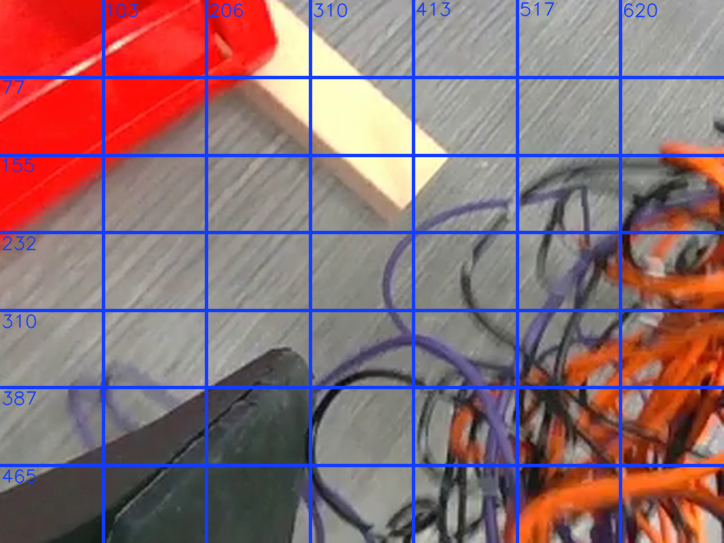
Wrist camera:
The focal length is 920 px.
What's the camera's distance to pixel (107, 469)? 0.102 m.
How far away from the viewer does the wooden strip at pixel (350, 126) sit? 0.270 m.
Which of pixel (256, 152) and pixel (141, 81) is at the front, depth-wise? Pixel (141, 81).
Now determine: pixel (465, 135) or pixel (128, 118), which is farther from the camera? Pixel (465, 135).
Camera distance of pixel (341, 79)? 0.273 m.
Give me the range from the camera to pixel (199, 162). 0.270 m.
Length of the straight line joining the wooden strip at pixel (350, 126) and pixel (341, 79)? 0.014 m.
